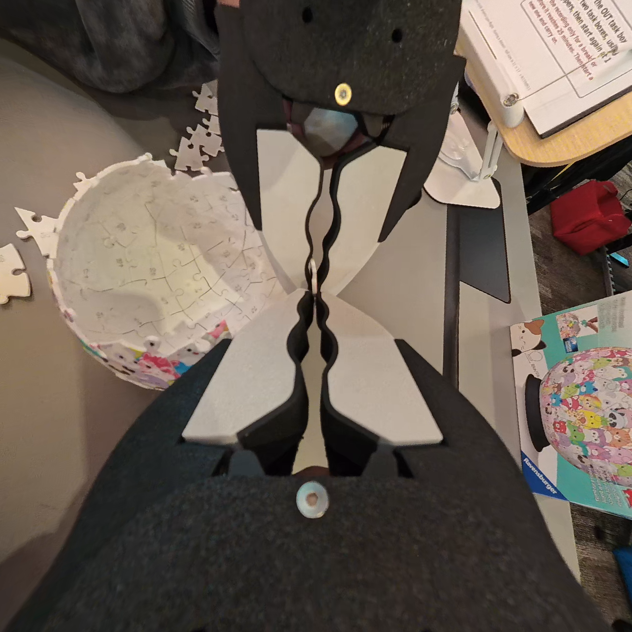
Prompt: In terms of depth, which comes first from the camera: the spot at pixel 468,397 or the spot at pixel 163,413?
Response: spot at pixel 163,413

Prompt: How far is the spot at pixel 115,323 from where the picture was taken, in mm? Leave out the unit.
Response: 150

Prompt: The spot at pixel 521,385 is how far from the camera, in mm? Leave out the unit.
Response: 315

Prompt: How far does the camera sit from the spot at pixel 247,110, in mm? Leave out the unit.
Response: 100

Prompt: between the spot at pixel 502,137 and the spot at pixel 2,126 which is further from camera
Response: spot at pixel 502,137

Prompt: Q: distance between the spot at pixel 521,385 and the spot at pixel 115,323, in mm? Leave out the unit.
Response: 402

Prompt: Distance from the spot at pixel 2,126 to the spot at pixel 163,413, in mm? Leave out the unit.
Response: 303

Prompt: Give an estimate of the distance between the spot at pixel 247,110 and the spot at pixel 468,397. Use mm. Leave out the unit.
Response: 320

